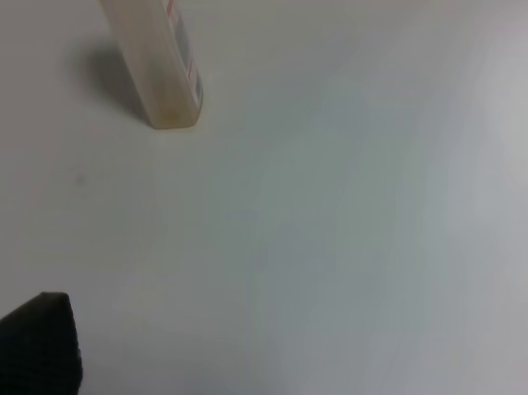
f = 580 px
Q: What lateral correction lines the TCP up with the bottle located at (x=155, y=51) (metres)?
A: 0.117 metres to the left, more or less.
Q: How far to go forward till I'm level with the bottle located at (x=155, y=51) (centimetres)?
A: Approx. 35.2 centimetres.
